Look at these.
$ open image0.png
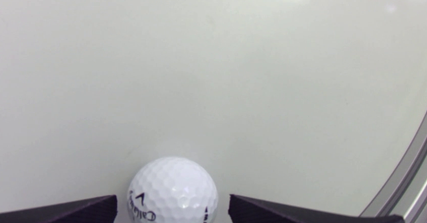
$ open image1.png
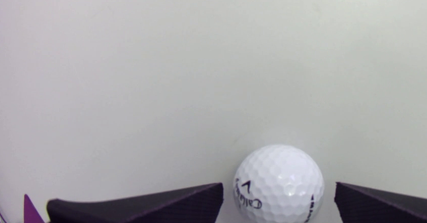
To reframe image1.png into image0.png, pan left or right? right
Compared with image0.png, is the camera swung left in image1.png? yes
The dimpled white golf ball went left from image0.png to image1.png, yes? no
